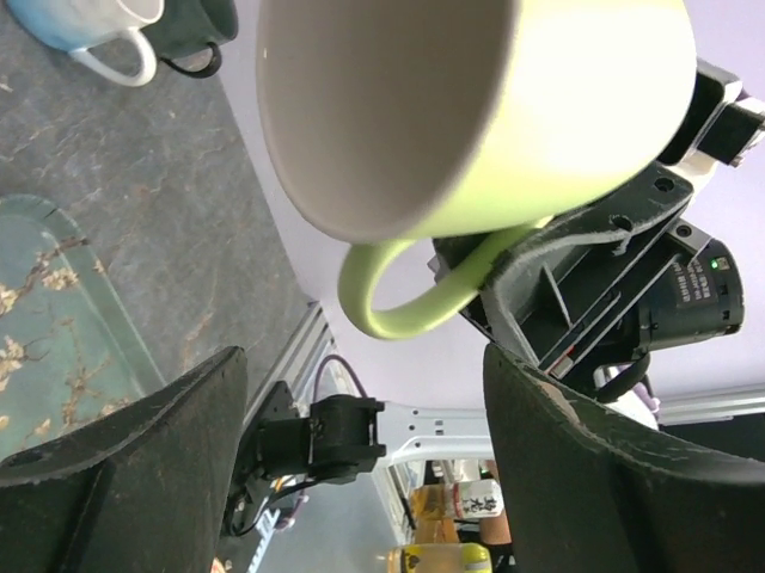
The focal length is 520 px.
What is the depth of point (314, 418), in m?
0.555
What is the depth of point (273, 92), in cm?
12.6
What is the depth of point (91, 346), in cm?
40.0
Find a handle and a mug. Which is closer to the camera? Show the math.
Handle: at (130, 35), depth ~ 41.3 cm
Mug: at (393, 74), depth ~ 12.3 cm
Depths: 12.3 < 41.3
Closer: mug
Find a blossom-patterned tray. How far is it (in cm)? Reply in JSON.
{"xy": [4, 357], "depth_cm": 33.2}
